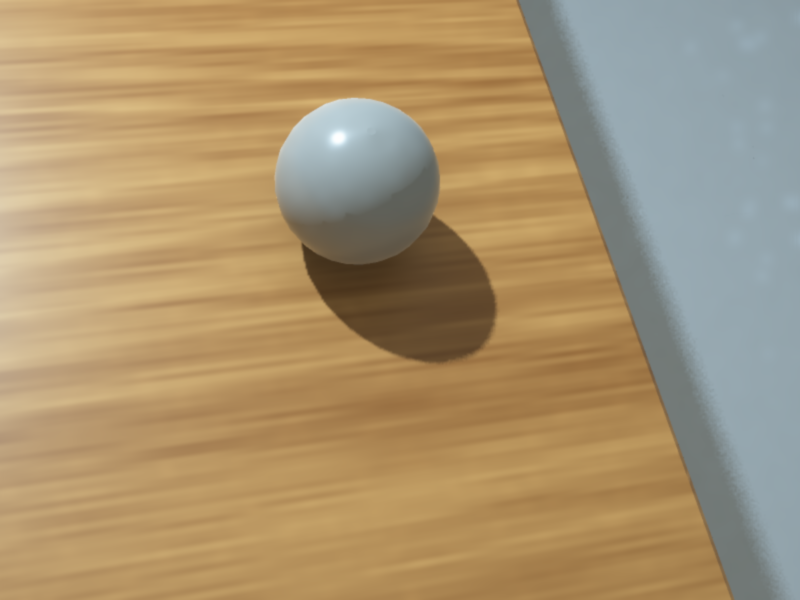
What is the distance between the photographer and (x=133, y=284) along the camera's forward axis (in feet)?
0.98

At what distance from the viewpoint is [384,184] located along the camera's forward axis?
0.28m

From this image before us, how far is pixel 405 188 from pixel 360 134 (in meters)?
0.02

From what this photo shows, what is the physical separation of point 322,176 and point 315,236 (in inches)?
0.65

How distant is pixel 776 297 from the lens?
116.5 cm

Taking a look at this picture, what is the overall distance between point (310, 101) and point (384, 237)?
70 mm

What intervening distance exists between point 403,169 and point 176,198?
68mm

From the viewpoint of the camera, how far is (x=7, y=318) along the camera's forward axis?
289 mm

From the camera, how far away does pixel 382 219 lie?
28.6 centimetres

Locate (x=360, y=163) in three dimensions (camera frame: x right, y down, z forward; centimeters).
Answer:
(-1.0, -3.3, 28.1)

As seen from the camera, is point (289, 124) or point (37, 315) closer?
point (37, 315)

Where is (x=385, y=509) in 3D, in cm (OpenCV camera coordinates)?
(-0.4, 5.1, 28.3)

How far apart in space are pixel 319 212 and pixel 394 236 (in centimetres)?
2.0

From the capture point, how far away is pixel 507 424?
0.30 meters

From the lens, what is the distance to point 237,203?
318 millimetres

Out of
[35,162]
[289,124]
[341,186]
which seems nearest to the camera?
[341,186]

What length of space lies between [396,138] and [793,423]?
904 millimetres

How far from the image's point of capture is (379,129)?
285mm

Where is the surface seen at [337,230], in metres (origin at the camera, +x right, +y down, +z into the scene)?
(-0.015, -0.017, 0.287)

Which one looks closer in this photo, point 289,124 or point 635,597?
point 635,597

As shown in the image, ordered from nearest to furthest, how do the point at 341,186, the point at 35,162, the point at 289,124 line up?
the point at 341,186 → the point at 35,162 → the point at 289,124

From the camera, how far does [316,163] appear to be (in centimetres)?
28.3
